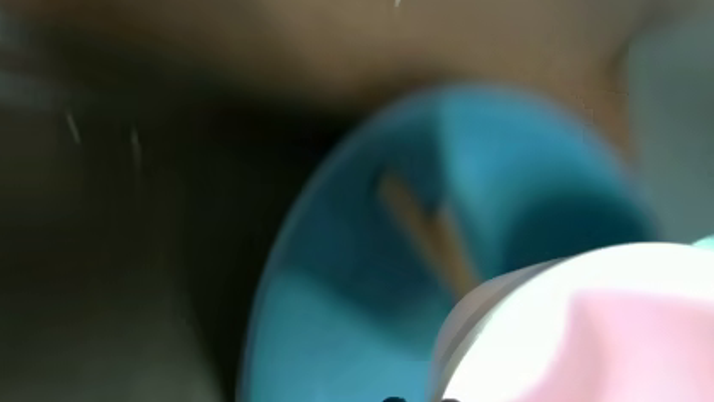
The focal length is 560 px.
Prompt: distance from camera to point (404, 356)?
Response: Looks like 20.7 cm.

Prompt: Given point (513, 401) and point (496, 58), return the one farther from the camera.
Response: I'd go with point (496, 58).

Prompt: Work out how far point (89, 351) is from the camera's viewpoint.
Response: Close to 16.0 cm.

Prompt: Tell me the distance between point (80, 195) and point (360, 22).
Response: Somewhere around 13.0 cm.

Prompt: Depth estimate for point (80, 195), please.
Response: I'd say 16.8 cm.

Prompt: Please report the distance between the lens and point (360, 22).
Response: Close to 23.9 cm.

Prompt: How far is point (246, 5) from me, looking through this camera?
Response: I'd estimate 21.3 cm.

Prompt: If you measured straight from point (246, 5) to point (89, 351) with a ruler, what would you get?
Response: That's roughly 13.0 cm.

